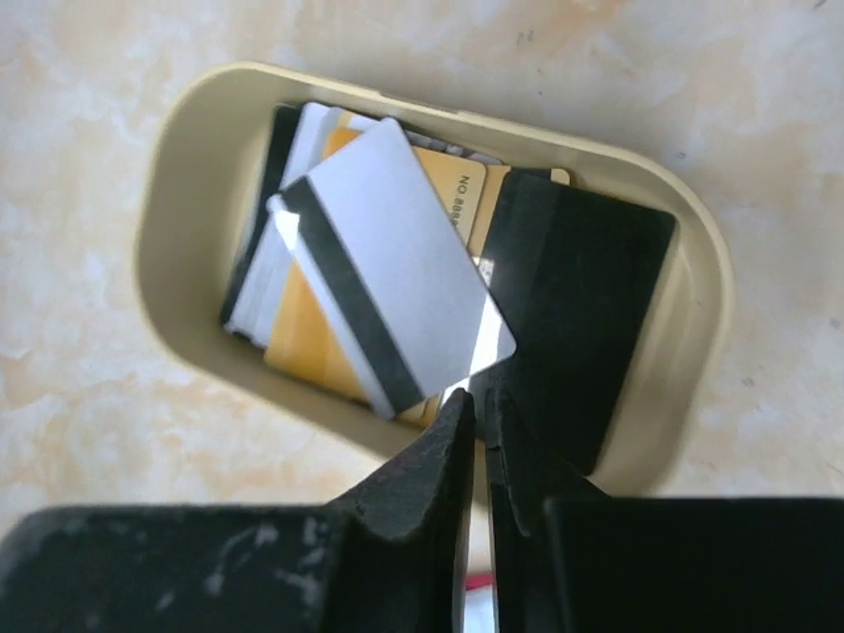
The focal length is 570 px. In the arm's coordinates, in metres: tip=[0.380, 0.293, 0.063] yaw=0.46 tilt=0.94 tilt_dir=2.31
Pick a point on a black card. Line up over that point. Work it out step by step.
Black card: at (575, 244)
Where the gripper would land: (519, 387)
Offset right in the image ≈ 0.018 m
Offset up in the image ≈ 0.043 m
Image right, in the arm's axes = (cos(yaw), sin(yaw)) = (cos(0.46), sin(0.46)) = (0.896, 0.444)
Image up, in the arm's axes = (-sin(yaw), cos(yaw)) = (-0.444, 0.896)
Move = offset right × image right + offset up × image up = 0.018 × (0.896, 0.444) + 0.043 × (-0.444, 0.896) = (-0.003, 0.047) m
New position = tip + move = (0.380, 0.293) + (-0.003, 0.047) = (0.377, 0.340) m
Length of the move = √((-0.003)² + 0.047²) = 0.047 m
Lined up already (within 0.02 m)? 0.047 ≥ 0.02, so no
